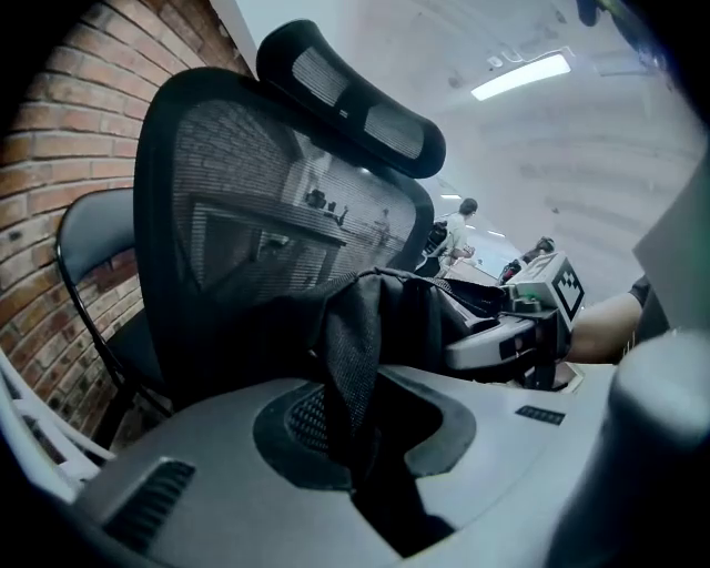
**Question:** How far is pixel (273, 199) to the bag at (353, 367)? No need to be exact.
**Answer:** 202 mm.

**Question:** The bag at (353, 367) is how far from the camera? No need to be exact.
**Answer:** 84 mm.

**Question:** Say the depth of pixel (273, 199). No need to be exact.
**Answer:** 179 mm.

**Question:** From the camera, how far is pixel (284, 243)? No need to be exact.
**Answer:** 202 mm.

